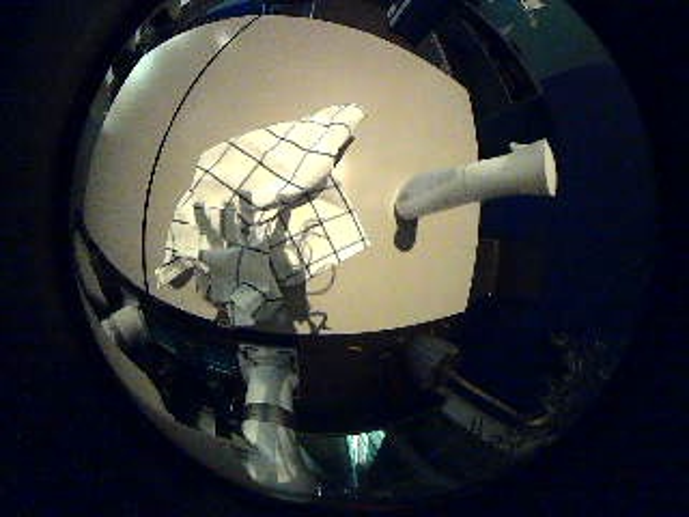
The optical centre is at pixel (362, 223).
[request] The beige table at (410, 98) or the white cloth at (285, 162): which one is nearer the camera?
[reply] white cloth
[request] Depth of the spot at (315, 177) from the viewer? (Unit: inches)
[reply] 8.1
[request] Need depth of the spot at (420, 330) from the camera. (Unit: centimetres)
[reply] 132.4
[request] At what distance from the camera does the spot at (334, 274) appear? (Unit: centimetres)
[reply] 27.4
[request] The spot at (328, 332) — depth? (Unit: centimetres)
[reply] 26.2
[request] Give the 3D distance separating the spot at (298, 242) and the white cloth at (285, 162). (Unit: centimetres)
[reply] 12.4
